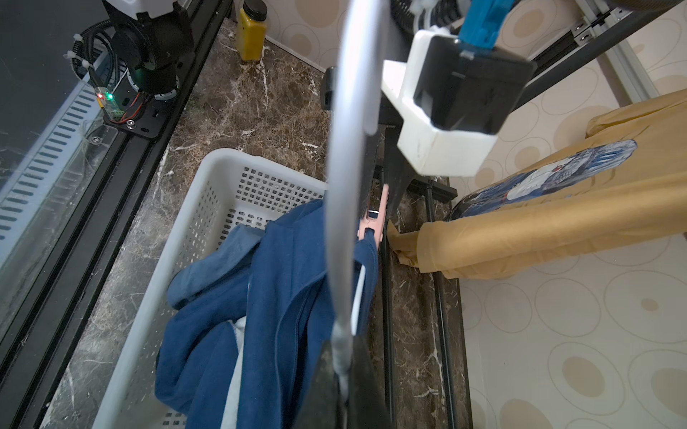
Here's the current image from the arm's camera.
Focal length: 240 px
Input: Nearer to camera: the lighter blue shirt at pixel (x=208, y=270), or point (x=271, y=374)?
Output: Point (x=271, y=374).
Input: Nearer to camera: point (x=270, y=239), or point (x=442, y=372)?
Output: Point (x=270, y=239).
Input: Nearer to camera: point (x=573, y=252), or point (x=142, y=272)?
Output: Point (x=573, y=252).
Input: Nearer to camera: point (x=439, y=301), or point (x=499, y=61)?
Output: Point (x=499, y=61).
